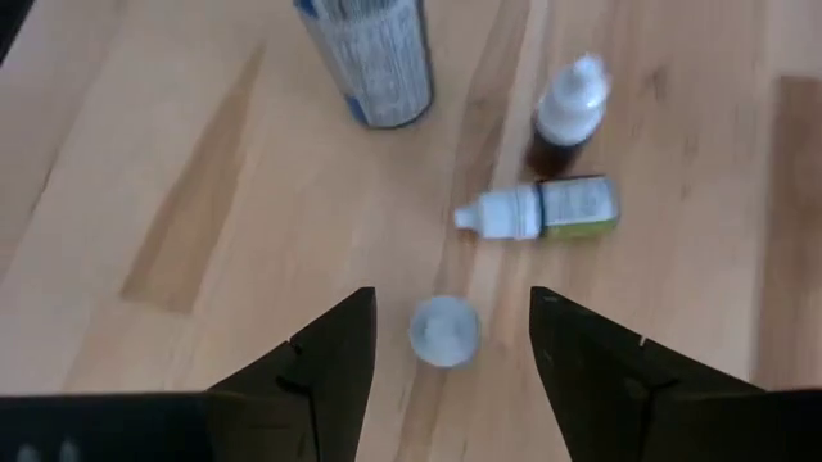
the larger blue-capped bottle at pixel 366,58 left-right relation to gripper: left
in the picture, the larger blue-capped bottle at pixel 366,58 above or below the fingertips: above
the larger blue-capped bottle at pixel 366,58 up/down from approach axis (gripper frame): 6.1 cm up
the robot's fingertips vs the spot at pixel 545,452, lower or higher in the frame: higher
